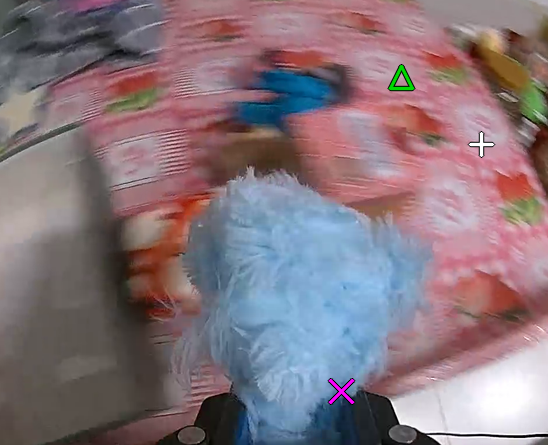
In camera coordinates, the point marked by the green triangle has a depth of 499 mm.
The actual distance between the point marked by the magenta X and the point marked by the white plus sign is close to 480 mm.
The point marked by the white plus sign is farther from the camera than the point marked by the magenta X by 357 mm.
